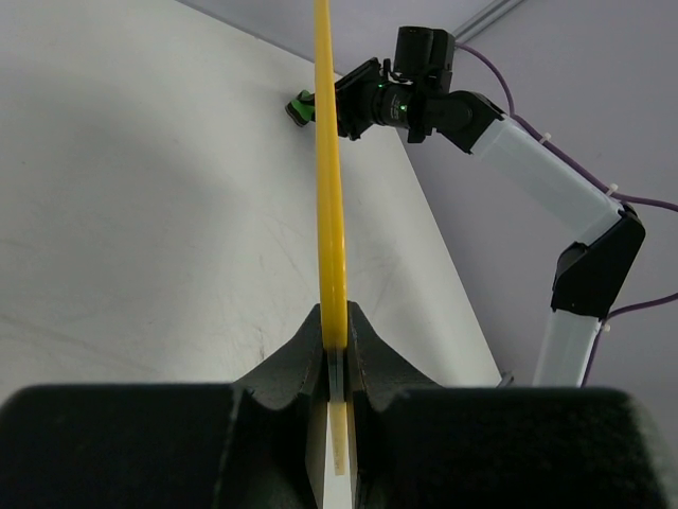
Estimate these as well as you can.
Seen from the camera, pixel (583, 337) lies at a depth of 50.8 centimeters.
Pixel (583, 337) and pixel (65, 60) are 63.6 centimeters apart.
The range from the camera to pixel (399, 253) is 74.3 centimeters.
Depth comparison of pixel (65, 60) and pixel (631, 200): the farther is pixel (631, 200).
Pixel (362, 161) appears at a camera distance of 77.6 centimeters.
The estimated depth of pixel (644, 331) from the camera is 79.4 centimeters.
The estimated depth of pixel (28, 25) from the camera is 37.3 centimeters.
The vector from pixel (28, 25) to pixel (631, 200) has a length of 93.1 centimeters.
